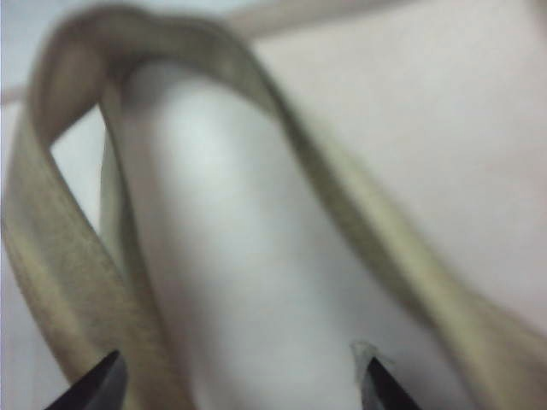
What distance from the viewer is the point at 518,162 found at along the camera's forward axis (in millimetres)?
151

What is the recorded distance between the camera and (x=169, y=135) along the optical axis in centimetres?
16.7

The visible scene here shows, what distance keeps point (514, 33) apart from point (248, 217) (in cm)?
13.5

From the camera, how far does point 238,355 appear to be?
14.6 centimetres

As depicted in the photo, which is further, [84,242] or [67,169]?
[67,169]

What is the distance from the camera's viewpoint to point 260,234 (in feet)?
0.506

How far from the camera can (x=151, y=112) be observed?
17.0 centimetres

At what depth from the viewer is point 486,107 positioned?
0.157 metres

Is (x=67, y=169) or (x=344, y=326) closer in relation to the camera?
(x=344, y=326)

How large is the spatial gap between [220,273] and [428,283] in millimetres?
78

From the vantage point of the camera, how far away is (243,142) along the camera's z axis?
163mm

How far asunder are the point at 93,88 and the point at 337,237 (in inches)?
4.74

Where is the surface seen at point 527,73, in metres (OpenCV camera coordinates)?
(0.101, -0.053, 0.158)

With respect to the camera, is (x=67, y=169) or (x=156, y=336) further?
(x=67, y=169)

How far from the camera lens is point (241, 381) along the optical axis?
144 mm

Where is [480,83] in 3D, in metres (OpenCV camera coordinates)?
(0.082, -0.049, 0.159)

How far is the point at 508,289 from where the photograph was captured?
0.463ft

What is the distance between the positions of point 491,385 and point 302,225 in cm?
8.5

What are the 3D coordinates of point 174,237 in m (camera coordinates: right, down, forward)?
(-0.042, 0.014, 0.157)

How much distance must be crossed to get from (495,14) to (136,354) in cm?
19.6

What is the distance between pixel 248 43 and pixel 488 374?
159 mm
